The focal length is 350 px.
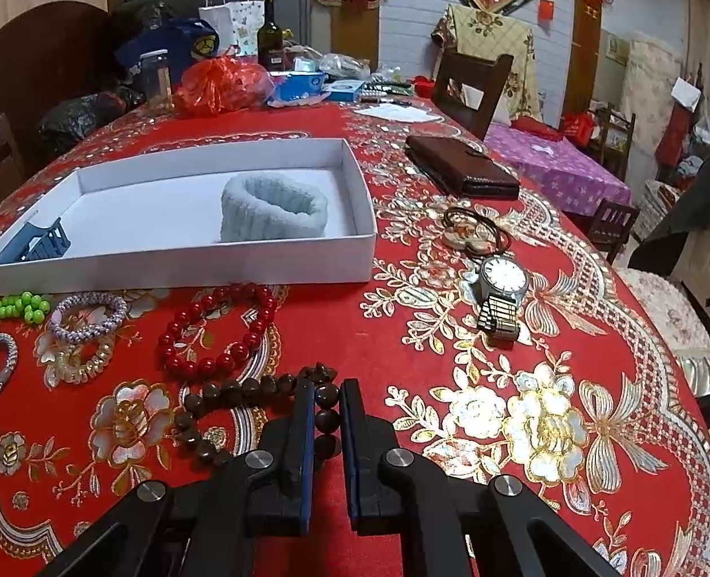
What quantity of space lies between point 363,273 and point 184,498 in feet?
0.557

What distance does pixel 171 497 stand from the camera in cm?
5.5

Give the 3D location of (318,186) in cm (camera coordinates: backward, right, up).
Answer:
(-32.9, -3.5, 9.9)

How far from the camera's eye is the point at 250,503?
59mm

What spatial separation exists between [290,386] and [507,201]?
12.02 inches

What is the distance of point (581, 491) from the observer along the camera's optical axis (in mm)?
116

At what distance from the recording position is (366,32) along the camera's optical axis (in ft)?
7.167

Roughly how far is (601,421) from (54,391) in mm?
300

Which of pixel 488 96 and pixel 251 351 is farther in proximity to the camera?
pixel 488 96

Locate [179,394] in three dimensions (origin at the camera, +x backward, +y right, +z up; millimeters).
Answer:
(-147, -84, -51)

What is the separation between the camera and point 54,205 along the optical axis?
279mm

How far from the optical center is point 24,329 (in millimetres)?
163

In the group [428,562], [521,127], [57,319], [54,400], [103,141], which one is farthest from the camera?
[521,127]

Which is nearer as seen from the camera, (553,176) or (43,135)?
(43,135)

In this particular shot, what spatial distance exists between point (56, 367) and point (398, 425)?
189 mm

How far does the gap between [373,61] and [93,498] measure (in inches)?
116.01

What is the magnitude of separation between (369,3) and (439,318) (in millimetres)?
2815

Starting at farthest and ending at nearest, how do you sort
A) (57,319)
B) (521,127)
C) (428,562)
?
(521,127)
(57,319)
(428,562)

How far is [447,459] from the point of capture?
5.23 inches

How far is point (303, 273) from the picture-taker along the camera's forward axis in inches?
8.19

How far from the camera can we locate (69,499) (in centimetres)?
9.3

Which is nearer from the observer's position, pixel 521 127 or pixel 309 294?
pixel 309 294

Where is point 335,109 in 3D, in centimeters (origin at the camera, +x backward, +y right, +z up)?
(-66.0, -3.2, 37.3)
